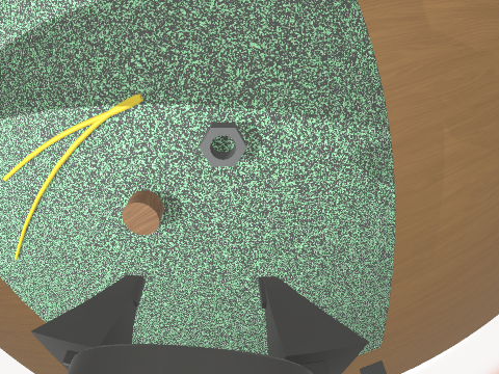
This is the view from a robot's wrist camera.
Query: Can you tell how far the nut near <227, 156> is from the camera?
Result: 25 centimeters.
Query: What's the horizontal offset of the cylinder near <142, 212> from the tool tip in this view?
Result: 7 centimeters left.
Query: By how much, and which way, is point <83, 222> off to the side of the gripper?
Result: 17 centimeters left.
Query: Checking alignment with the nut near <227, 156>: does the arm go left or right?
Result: Right.
